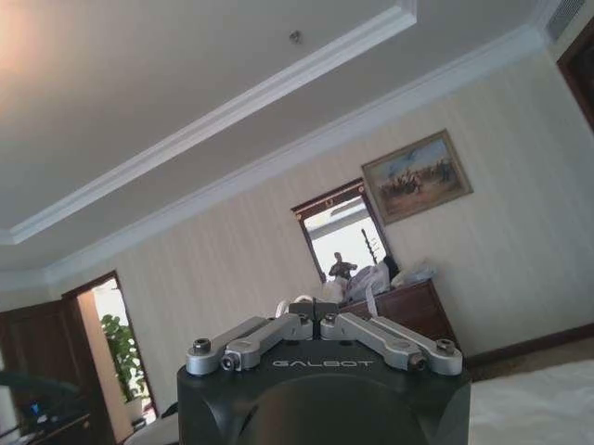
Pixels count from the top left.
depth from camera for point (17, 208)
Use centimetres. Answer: Around 308.7 cm.
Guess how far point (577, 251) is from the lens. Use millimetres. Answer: Its depth is about 2868 mm.
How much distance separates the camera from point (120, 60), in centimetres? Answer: It's 192.2 cm away.
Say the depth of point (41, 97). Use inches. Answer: Looks like 77.3 in.
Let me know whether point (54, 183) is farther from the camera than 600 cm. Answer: no
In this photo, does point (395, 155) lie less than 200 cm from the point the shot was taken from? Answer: no
